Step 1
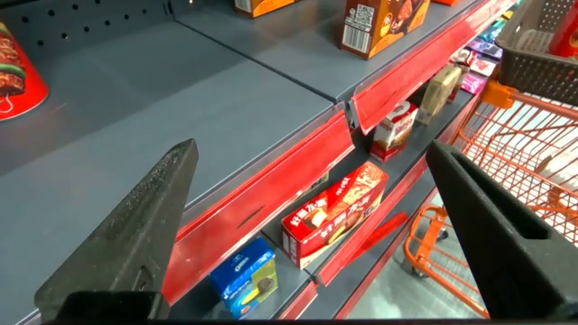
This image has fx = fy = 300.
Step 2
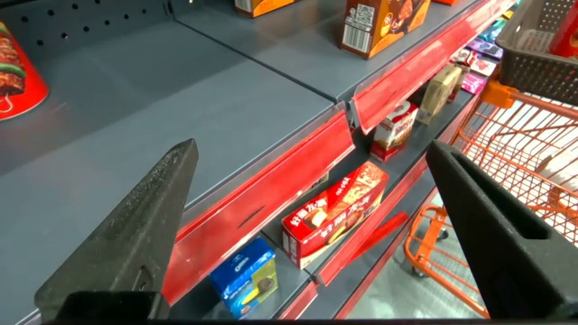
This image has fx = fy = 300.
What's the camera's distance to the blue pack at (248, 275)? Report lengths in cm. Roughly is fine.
46 centimetres
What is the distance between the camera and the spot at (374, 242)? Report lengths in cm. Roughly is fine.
94 centimetres
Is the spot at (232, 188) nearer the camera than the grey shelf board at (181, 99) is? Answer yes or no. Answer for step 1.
yes
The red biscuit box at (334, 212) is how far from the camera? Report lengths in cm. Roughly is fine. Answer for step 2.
57 centimetres
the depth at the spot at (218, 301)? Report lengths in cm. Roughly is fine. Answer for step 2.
55 centimetres
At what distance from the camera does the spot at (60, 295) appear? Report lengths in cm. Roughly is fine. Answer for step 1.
6 centimetres
